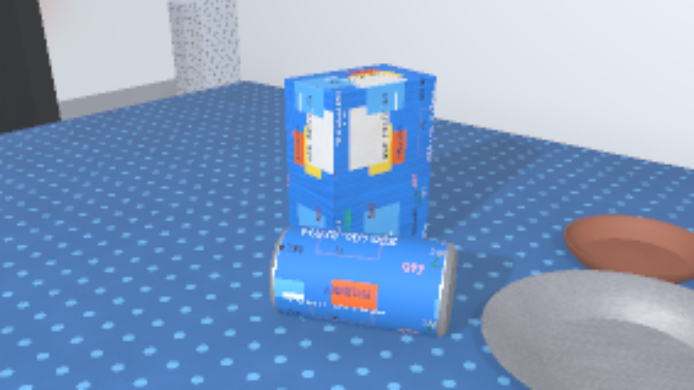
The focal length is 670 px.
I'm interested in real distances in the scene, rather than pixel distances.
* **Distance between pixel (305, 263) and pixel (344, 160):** 9 centimetres
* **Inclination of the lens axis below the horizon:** 21 degrees
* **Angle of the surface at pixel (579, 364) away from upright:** 90 degrees
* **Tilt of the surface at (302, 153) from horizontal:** 90 degrees
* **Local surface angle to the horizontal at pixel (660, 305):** 26 degrees
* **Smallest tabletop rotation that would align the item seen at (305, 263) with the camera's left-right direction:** 15 degrees
